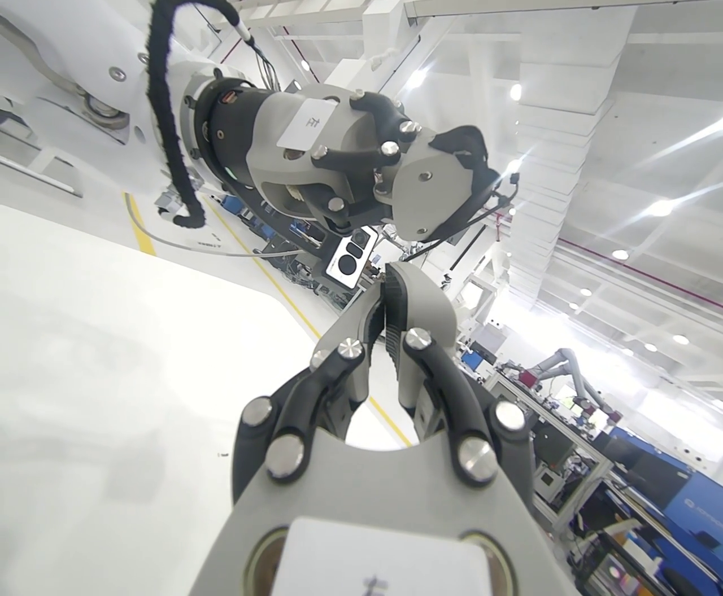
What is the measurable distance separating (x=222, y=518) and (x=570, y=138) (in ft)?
18.051

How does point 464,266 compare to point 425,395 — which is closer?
point 425,395

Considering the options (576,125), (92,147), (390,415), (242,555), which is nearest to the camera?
(242,555)

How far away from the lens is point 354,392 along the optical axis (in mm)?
87

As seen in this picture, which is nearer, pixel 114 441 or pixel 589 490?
pixel 114 441

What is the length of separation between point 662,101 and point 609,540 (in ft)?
15.762

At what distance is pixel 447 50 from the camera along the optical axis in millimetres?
4319

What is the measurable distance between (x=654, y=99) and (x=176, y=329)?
209.42 inches

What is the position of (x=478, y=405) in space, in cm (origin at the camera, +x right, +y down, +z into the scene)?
(2.7, 3.6, 7.0)

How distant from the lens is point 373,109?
135 millimetres

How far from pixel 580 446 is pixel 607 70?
450.2 cm

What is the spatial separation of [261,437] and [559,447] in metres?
3.903

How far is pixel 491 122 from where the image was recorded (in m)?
4.685

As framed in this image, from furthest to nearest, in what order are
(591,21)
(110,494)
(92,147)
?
(591,21) > (110,494) > (92,147)

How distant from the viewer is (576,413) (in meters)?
3.140

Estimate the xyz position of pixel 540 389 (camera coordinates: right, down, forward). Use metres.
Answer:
(1.990, 1.400, 3.184)

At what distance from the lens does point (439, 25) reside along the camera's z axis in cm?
413.6

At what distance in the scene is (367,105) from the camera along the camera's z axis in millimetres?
135

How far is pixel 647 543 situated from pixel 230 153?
12.189ft

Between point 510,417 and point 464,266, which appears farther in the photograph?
point 464,266

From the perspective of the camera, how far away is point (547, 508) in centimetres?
239.5

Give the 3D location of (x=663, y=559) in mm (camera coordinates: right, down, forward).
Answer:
(2224, 2230, 1942)

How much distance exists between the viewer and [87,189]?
2054 millimetres
